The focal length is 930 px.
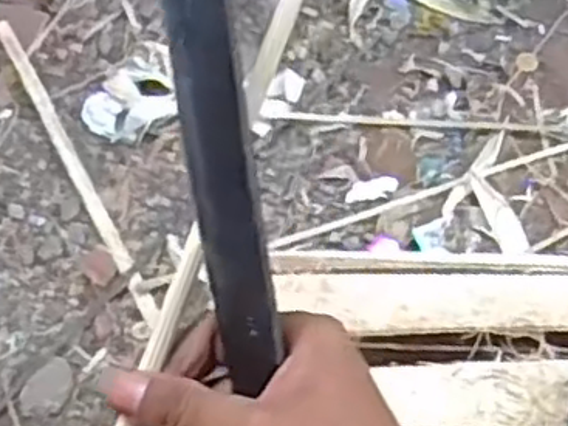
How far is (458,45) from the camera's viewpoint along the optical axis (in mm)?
1627

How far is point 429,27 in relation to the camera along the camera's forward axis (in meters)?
1.66

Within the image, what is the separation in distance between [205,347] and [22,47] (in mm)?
1494

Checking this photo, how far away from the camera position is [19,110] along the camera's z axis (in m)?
1.67

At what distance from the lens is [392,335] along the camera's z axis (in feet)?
2.99

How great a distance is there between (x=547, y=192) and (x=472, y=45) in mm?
332

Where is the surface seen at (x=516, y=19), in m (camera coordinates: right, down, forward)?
(0.419, -0.348, 1.633)

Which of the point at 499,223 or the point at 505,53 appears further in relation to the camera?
the point at 505,53

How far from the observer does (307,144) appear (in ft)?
5.09

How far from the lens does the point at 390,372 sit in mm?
888

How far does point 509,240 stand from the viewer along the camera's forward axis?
4.599ft

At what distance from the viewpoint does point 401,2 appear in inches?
66.58

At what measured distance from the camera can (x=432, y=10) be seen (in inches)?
66.08

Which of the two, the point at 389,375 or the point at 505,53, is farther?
the point at 505,53

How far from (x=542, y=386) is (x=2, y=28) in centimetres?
127.6

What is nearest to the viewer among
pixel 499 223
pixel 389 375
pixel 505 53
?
pixel 389 375

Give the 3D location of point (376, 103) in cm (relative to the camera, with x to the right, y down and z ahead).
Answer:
(16.2, -18.7, 157.5)

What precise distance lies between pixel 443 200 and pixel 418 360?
60.0 cm

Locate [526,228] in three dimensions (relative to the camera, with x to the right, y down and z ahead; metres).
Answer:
(0.381, 0.024, 1.418)

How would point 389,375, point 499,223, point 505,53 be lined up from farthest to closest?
point 505,53
point 499,223
point 389,375

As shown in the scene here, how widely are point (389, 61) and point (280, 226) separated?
373 millimetres

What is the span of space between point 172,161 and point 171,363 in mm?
1246
